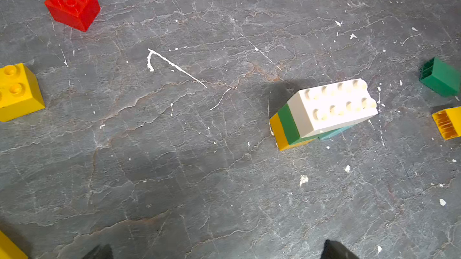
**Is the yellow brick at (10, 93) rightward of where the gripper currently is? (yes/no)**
No.

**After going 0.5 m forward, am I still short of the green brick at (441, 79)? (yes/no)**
No.

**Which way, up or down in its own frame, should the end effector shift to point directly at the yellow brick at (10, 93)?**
up

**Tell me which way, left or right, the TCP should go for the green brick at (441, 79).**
right

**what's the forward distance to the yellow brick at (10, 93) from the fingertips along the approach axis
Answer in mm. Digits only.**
97

